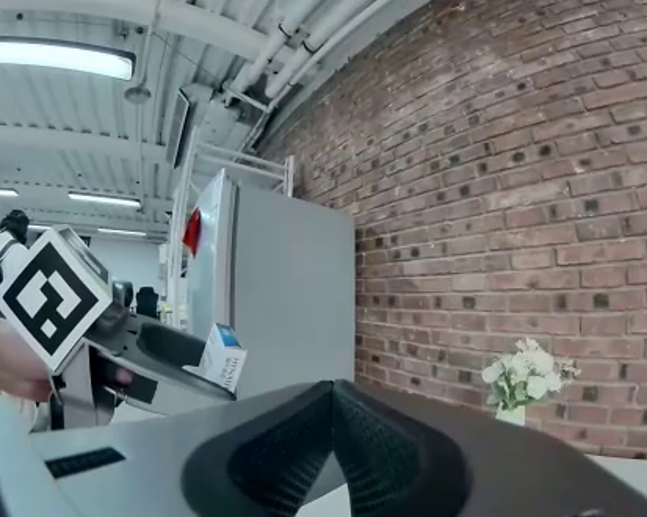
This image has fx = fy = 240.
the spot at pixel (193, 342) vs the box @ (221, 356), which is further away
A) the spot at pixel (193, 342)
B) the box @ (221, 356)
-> A
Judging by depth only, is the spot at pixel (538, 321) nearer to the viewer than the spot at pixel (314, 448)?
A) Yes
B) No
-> B
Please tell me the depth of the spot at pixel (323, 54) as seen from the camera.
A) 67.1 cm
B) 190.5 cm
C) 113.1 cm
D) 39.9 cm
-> C
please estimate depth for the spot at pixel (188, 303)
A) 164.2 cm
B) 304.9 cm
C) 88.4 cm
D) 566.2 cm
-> C
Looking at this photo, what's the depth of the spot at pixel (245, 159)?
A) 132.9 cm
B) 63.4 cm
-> A
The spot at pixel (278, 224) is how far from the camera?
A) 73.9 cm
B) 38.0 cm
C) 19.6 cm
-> A
